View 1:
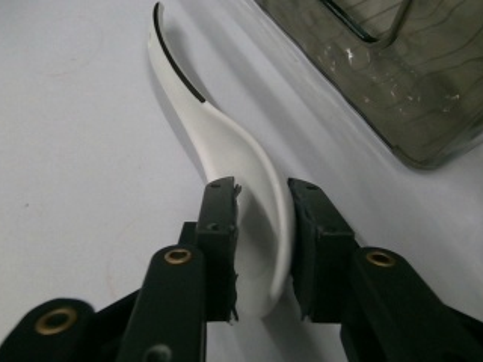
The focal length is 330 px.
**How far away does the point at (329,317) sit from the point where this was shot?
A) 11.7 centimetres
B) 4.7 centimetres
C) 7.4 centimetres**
C

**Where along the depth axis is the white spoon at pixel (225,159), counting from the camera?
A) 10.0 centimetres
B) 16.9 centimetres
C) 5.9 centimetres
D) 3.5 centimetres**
A

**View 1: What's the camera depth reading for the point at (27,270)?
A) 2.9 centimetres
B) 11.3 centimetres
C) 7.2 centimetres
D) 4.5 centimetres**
B

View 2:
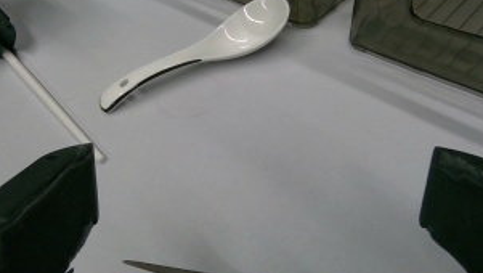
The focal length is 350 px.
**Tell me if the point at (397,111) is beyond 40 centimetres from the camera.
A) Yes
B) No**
B

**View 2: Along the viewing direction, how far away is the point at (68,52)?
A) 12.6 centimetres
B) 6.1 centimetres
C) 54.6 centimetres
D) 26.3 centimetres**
D

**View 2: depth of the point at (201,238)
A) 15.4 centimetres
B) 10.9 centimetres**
A

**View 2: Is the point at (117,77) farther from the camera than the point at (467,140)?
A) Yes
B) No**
A

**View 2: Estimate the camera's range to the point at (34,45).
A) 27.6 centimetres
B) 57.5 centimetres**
A

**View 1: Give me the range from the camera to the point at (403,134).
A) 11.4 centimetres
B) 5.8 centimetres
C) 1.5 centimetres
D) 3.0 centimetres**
A

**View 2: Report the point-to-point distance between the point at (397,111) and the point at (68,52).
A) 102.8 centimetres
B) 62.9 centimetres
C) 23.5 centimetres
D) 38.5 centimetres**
C

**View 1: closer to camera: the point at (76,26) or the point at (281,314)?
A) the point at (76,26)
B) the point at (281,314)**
B

